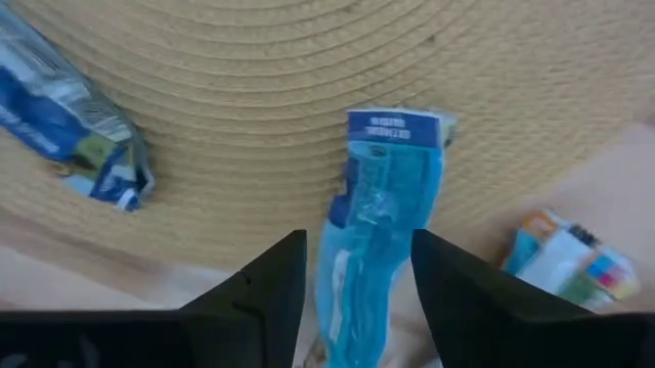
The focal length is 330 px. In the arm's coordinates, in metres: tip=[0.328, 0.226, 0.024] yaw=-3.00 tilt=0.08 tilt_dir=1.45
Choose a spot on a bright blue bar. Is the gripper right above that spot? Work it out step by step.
Bright blue bar: at (377, 240)
Where the gripper would land: (358, 221)
Offset right in the picture ≈ 0.007 m
Offset up in the picture ≈ -0.008 m
Picture right, in the arm's axes = (cos(yaw), sin(yaw)) = (cos(-3.00), sin(-3.00)) = (-0.990, -0.141)
Picture up, in the arm's axes = (-sin(yaw), cos(yaw)) = (0.141, -0.990)
Move = offset right * picture right + offset up * picture up = 0.007 * (-0.990, -0.141) + (-0.008) * (0.141, -0.990) = (-0.008, 0.007) m
Target = tip + move = (0.328, 0.226) + (-0.008, 0.007) = (0.320, 0.233) m
Length of the move = sqrt((-0.008)^2 + 0.007^2) = 0.011 m
Lined up (within 0.02 m)? 0.011 < 0.02, so yes
